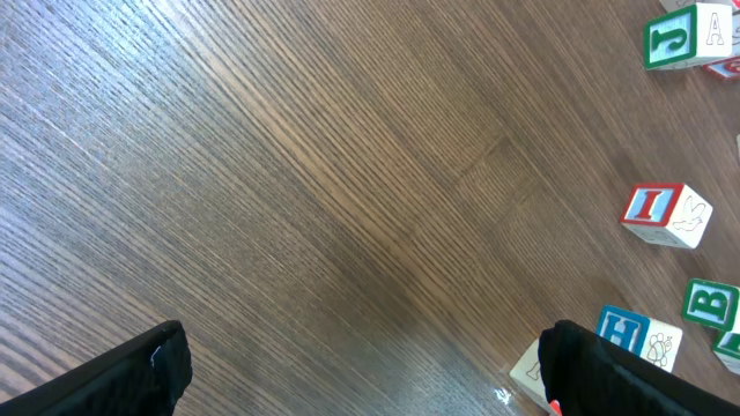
**The green-lettered cube @ 710,302: still ahead of the fingertips after they advance 170 millimetres in the direction they face?
a) No
b) Yes**
a

**Would a move to the left bring the gripper in line with the green-lettered cube @ 710,302?
a) Yes
b) No**
b

